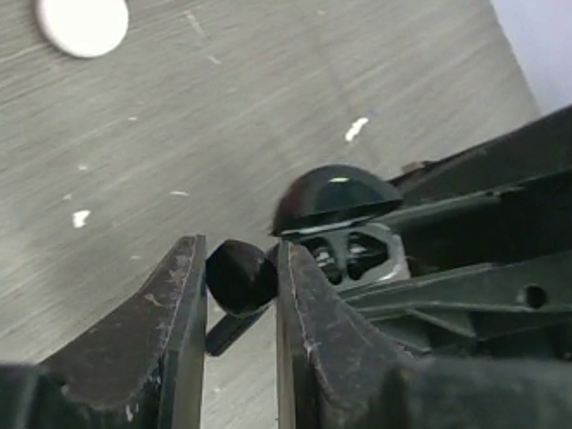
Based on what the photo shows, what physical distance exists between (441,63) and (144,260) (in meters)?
0.36

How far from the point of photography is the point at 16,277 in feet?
1.04

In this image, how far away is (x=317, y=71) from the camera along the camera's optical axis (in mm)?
492

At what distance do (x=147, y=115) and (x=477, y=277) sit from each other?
8.75 inches

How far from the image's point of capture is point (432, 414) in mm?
35

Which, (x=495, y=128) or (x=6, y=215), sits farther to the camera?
(x=495, y=128)

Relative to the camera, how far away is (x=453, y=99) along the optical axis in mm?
605

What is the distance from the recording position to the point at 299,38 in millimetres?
486

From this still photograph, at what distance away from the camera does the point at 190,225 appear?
392 millimetres

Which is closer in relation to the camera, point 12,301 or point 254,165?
point 12,301

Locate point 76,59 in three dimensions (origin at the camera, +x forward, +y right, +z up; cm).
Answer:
(36.2, -11.5, 8.5)

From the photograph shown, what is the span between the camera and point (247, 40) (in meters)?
0.45

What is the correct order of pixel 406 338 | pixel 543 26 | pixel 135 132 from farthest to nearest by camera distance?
pixel 543 26 > pixel 135 132 > pixel 406 338

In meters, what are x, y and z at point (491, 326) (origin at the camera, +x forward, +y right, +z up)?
(0.262, 0.077, -0.042)

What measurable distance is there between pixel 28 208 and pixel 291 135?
192 millimetres

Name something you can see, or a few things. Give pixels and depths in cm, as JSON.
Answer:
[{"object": "black earbud", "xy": [237, 274], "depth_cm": 14.3}]

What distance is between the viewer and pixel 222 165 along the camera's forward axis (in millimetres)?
417

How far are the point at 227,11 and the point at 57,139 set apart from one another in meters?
0.16
